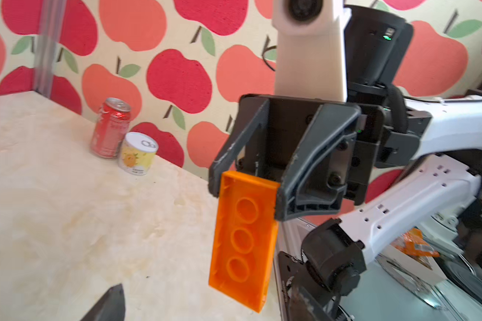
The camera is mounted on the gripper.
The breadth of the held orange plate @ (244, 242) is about 3.0 centimetres.
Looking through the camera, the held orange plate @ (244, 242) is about 11.8 centimetres away.
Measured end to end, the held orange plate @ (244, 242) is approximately 6.0 centimetres.
